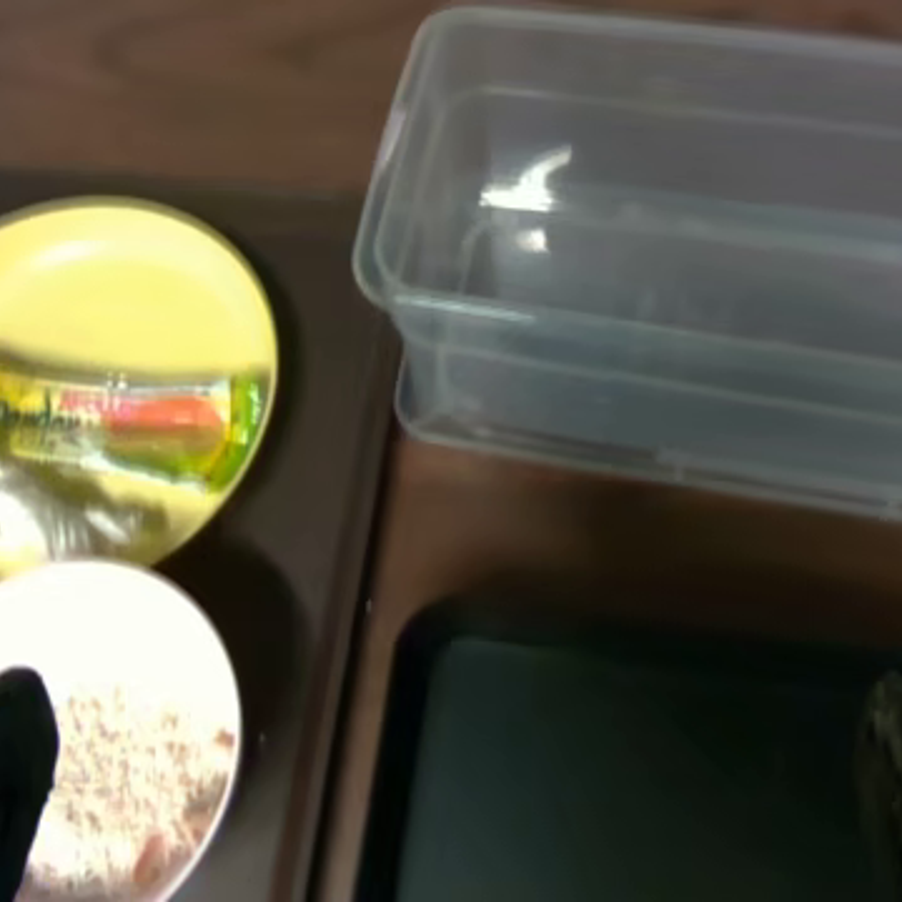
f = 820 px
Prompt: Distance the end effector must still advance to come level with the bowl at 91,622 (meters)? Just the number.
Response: 0.165

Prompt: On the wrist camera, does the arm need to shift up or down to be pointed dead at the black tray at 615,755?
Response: down

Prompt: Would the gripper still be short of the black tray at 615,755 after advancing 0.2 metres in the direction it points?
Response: No.

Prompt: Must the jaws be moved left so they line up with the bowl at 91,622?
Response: Yes.

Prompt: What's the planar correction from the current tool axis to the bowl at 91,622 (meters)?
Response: 0.127 left / 0.106 down

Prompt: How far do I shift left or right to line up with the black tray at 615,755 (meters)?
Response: 0.060 right

